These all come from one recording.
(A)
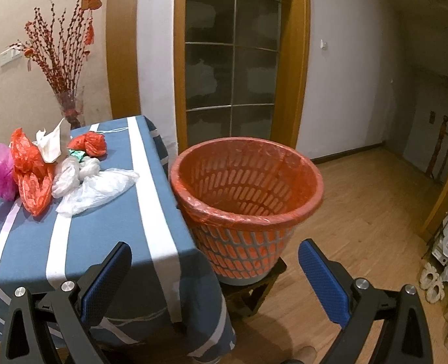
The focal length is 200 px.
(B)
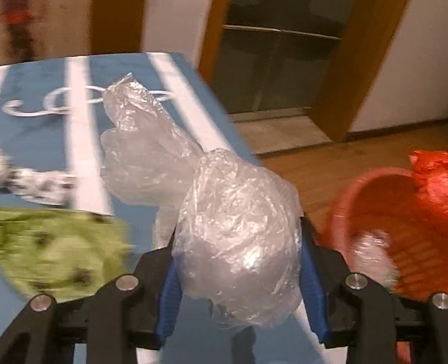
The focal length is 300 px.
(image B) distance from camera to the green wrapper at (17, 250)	0.167 meters
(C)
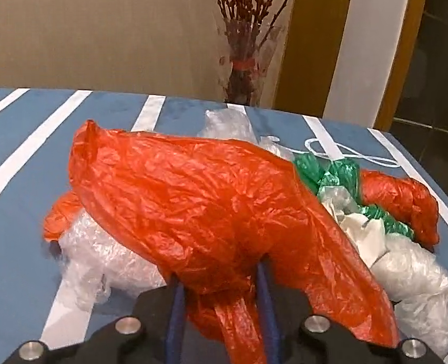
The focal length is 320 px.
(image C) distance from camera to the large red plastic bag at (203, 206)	0.109 meters
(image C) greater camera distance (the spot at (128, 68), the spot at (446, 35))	the spot at (446, 35)
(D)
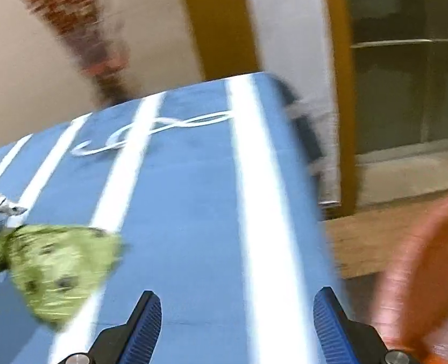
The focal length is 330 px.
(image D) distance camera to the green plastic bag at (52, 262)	0.229 meters
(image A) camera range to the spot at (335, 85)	1.574 meters
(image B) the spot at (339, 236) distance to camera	0.265 meters
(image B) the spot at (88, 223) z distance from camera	0.204 meters
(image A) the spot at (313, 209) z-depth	0.280 meters
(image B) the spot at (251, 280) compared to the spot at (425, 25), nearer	the spot at (251, 280)
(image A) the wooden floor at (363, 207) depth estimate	1.427 meters
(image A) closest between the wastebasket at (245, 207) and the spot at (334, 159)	the wastebasket at (245, 207)
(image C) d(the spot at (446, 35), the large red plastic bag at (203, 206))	1.537 meters
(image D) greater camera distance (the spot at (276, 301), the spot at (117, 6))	the spot at (117, 6)
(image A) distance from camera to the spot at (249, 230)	0.256 meters
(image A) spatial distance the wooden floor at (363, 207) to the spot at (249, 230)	1.668 meters
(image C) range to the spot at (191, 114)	0.475 meters
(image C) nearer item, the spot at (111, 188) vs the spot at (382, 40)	the spot at (111, 188)
